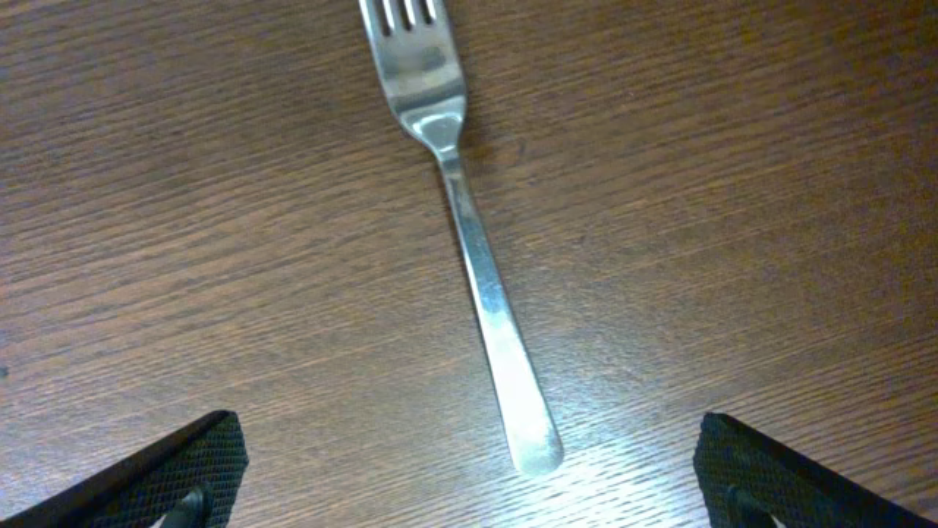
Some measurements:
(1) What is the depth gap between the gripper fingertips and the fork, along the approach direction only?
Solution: 8.9 centimeters
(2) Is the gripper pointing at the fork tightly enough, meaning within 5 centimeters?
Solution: no
